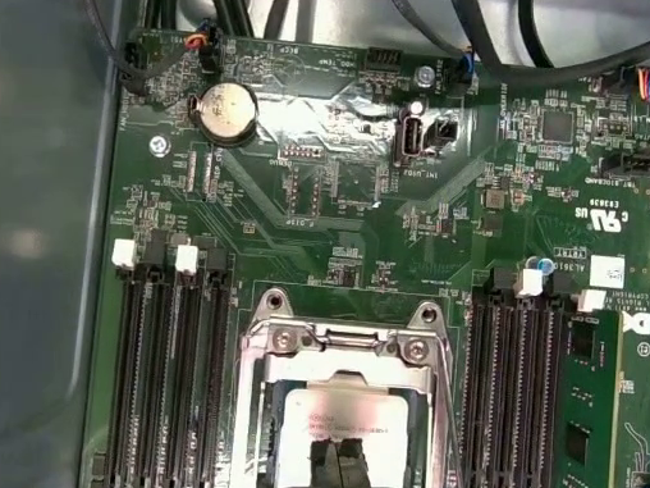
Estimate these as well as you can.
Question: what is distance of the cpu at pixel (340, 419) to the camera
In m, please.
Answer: 0.172 meters

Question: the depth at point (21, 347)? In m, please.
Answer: 0.132 meters

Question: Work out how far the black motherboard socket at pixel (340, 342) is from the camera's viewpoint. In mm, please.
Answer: 177 millimeters

